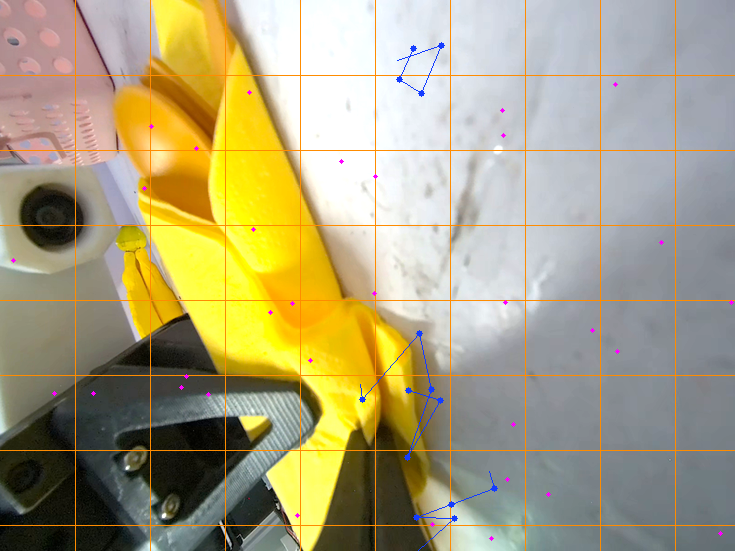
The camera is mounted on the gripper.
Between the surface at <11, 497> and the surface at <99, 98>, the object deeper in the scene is the surface at <99, 98>.
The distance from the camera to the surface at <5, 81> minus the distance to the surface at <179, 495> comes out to 6.0 centimetres.
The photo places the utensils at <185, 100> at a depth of 8.7 centimetres.
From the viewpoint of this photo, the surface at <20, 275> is 10.5 centimetres away.
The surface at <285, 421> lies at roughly 9.9 centimetres from the camera.
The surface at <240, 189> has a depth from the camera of 7.3 centimetres.
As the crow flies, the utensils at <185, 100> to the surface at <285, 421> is 9.4 centimetres.
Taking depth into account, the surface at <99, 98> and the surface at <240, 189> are 23.1 centimetres apart.
